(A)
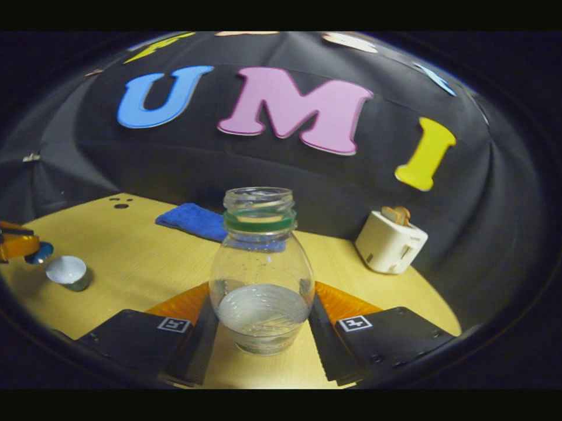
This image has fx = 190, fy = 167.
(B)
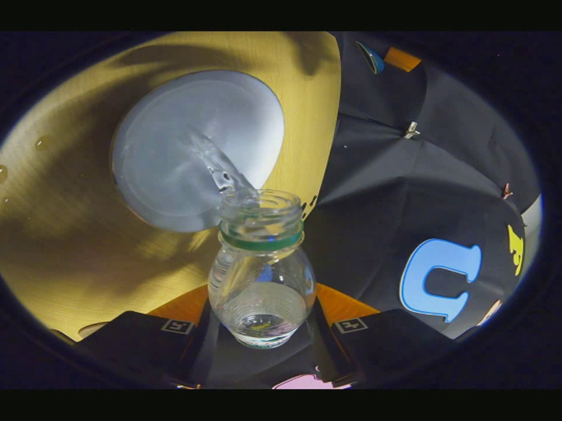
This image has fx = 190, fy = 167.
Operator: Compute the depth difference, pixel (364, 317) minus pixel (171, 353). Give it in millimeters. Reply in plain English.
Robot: Pixel (364, 317) sits deeper in the scene than pixel (171, 353), by 34 millimetres.
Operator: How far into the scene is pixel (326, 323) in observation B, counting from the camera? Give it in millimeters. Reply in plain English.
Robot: Relative to the camera, pixel (326, 323) in observation B sits at a depth of 81 millimetres.
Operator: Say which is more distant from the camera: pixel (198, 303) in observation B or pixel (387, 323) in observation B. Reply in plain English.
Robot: Looking at pixel (198, 303) in observation B and pixel (387, 323) in observation B, the one further back is pixel (198, 303) in observation B.
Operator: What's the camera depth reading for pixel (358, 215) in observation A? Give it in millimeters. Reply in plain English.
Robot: From where the picture was taken, pixel (358, 215) in observation A is about 609 millimetres away.
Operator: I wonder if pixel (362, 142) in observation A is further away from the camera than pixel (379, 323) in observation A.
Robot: yes
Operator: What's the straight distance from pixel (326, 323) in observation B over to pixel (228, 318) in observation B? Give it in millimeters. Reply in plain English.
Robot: The estimated distance from pixel (228, 318) in observation B to pixel (326, 323) in observation B is 55 millimetres.
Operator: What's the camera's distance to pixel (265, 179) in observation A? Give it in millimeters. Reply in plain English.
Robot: In camera coordinates, pixel (265, 179) in observation A has a depth of 580 millimetres.
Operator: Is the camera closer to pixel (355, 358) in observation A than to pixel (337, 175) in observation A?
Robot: yes
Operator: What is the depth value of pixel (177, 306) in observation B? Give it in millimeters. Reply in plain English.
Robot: The distance from the camera to pixel (177, 306) in observation B is 88 millimetres.
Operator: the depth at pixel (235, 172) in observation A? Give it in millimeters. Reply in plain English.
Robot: Looking through the camera, pixel (235, 172) in observation A is about 577 millimetres away.
